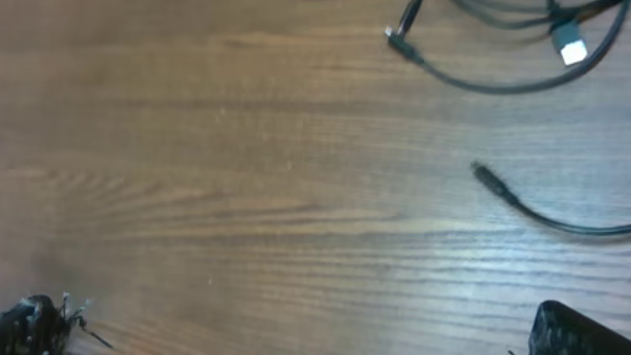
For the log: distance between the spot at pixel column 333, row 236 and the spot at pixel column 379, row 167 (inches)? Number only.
2.7
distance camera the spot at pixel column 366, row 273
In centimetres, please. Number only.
36.6
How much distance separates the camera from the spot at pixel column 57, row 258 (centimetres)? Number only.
52.3
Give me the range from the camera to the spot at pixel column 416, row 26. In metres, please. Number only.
0.391
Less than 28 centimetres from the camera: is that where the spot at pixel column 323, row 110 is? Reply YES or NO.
NO
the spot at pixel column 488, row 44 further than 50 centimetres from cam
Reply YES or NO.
NO
